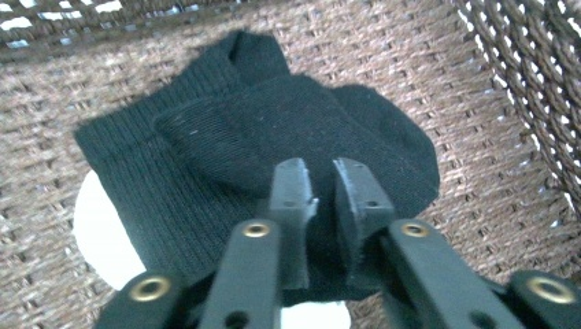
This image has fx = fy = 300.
Of the two, the surface at [533, 224] and the surface at [66, 217], the farther is the surface at [533, 224].
Measured from the camera, the surface at [467, 14] is twenty-one centimetres away.
The surface at [2, 100] is at a depth of sixteen centimetres.
Depth comparison of the surface at [511, 58] and the surface at [10, 74]: the farther is the surface at [511, 58].
Relative to the camera, the surface at [304, 47] sits at a depth of twenty centimetres.
The straight-line distance between the surface at [66, 217] and the surface at [467, 14] is twenty-nine centimetres.
The straight-line distance between the surface at [511, 58] and the surface at [10, 74] is thirty-one centimetres.
